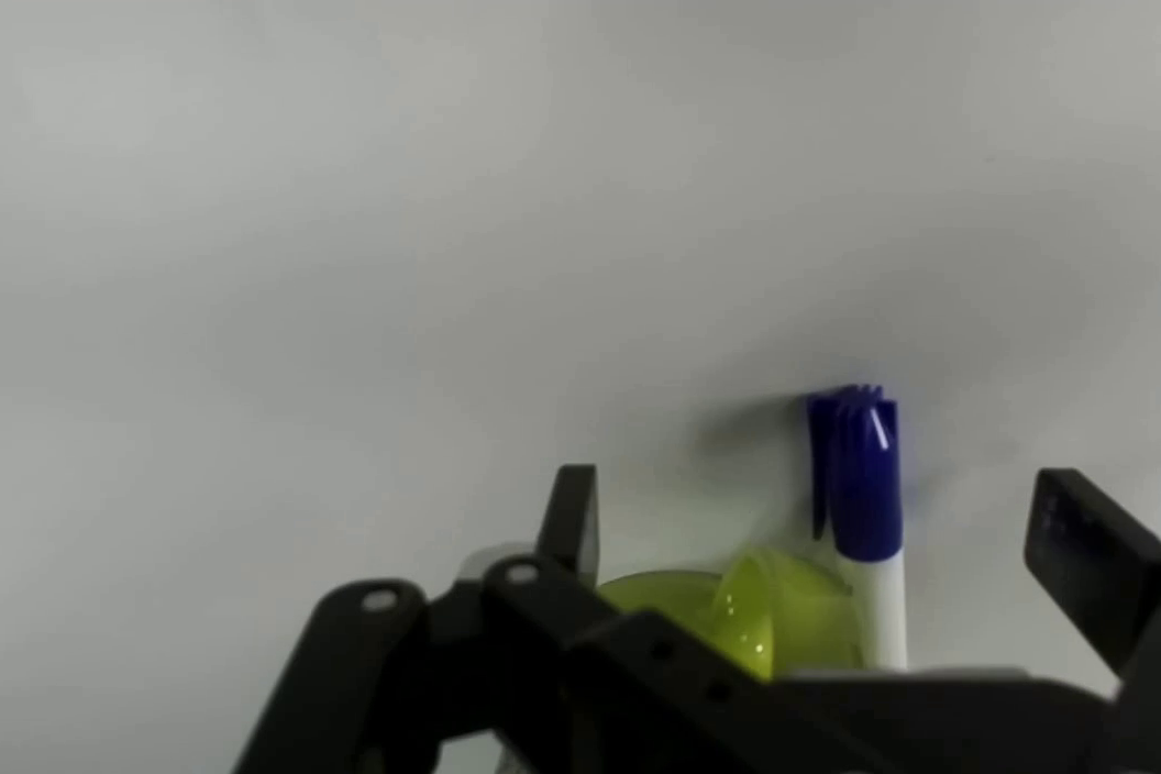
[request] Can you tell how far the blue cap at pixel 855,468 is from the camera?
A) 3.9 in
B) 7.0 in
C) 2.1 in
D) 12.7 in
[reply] B)
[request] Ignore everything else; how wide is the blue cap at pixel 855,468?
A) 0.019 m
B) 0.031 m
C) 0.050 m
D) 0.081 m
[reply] A)
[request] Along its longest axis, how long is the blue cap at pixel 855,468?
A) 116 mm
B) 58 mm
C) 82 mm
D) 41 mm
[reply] D)
